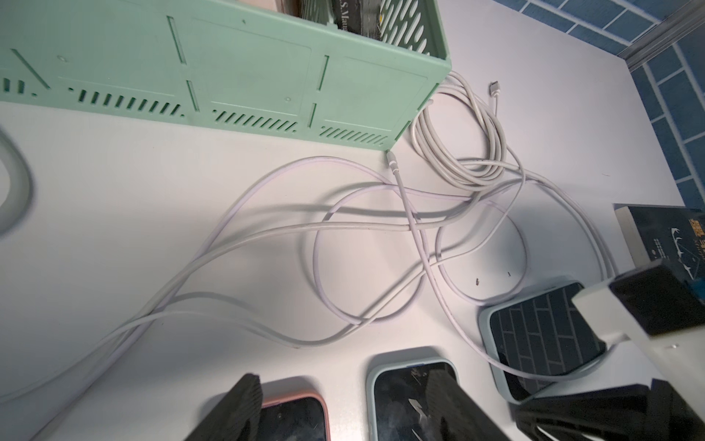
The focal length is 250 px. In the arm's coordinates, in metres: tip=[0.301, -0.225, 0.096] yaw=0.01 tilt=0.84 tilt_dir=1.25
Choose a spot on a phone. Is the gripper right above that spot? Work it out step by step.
Phone: at (397, 406)
Where the gripper would land: (304, 350)
Gap right in the image: about 0.066 m
Gap up in the image: about -0.036 m
Image right, in the arm's axes = (cos(yaw), sin(yaw)) = (cos(0.01), sin(0.01)) = (1.000, 0.010)
Image up, in the arm's axes = (-sin(yaw), cos(yaw)) = (-0.010, 1.000)
Move = gap right * image right + gap up * image up = 0.066 * (1.000, 0.010) + (-0.036) * (-0.010, 1.000) = (0.066, -0.035) m
Goal = tip + move = (0.301, -0.225) + (0.066, -0.035) = (0.367, -0.260) m
Length of the move = sqrt(0.066^2 + (-0.035)^2) = 0.075 m
Lined up (within 0.02 m)? 0.075 >= 0.02, so no
